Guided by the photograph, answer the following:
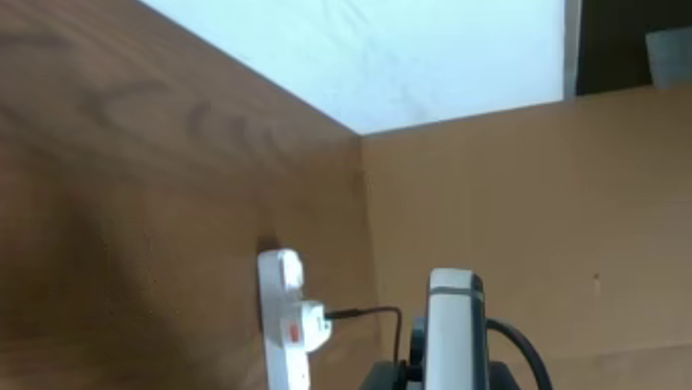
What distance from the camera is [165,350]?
1.782ft

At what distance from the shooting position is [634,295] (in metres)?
0.962

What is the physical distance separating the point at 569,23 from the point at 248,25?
13.78 inches

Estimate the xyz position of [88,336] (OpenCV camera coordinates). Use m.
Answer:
(-0.167, 0.092, 0.466)

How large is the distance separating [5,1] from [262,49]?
0.996 feet

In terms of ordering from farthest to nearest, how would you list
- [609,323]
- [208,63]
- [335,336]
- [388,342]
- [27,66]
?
[388,342]
[609,323]
[335,336]
[208,63]
[27,66]

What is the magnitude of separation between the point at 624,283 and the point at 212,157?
0.658m

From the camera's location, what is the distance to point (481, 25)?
27.31 inches

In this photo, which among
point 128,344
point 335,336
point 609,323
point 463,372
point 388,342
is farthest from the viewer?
point 388,342

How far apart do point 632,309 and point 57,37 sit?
2.769 ft

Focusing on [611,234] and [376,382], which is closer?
[376,382]

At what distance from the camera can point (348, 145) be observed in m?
1.086

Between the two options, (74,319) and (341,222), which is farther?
(341,222)

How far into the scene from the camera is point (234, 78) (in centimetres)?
72.8

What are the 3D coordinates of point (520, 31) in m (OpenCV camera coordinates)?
(0.199, -0.186, 0.724)

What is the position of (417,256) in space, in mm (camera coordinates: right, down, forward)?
(121, 102, 1097)

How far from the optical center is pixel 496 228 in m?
1.052

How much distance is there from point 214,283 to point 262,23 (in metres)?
0.248

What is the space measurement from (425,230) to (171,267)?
59.7 cm

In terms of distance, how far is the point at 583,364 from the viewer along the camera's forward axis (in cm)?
98.0

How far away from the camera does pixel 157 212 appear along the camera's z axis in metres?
0.559

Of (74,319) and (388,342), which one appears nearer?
(74,319)

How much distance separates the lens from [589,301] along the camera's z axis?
0.986 meters
